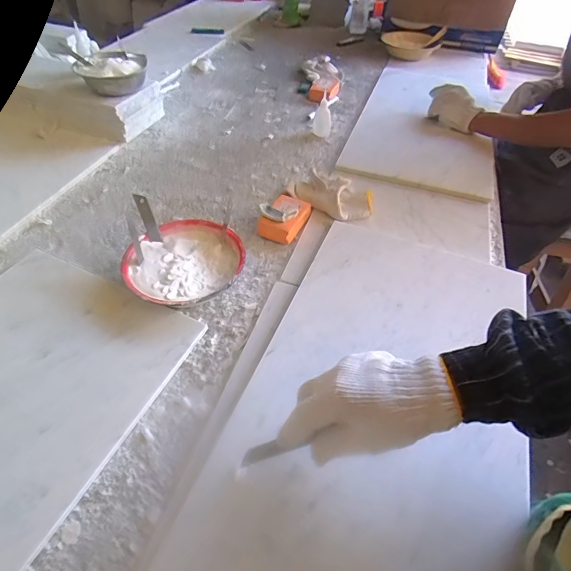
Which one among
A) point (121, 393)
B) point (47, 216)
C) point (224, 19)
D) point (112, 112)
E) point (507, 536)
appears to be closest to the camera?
point (507, 536)

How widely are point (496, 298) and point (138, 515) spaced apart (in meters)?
0.519

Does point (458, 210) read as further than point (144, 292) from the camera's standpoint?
Yes

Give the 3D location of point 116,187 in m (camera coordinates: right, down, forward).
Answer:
(-0.314, -0.182, 0.716)

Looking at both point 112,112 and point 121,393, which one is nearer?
point 121,393

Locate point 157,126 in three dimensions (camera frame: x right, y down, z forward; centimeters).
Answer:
(-29.1, -35.9, 87.3)

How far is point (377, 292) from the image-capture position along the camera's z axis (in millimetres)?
541

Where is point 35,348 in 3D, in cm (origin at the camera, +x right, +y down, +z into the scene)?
(-30.1, 7.6, 46.5)

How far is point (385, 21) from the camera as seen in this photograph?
129.6 cm

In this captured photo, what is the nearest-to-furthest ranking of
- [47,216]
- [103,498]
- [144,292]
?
[103,498]
[144,292]
[47,216]

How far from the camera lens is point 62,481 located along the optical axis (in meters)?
0.379

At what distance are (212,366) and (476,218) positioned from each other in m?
0.528

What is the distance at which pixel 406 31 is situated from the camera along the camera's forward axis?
1263 mm

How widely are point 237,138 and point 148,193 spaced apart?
26.5cm

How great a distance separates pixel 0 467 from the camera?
38.1cm

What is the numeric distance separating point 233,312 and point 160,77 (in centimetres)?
87.2

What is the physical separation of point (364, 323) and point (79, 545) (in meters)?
0.381

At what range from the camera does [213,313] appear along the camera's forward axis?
53.5 centimetres

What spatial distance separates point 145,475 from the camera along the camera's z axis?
39.4 centimetres

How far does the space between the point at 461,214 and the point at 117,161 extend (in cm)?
67.0

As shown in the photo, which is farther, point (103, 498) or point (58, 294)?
point (58, 294)

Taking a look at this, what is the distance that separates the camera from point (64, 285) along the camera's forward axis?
528 millimetres

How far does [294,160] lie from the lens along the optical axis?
803 mm
